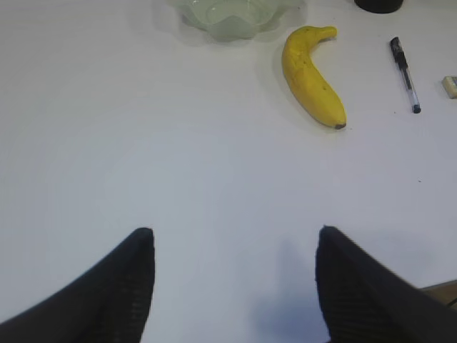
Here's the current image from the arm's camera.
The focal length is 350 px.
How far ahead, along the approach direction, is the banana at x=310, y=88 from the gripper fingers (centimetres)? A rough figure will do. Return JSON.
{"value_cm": 33}
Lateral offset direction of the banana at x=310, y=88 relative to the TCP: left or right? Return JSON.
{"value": "right"}
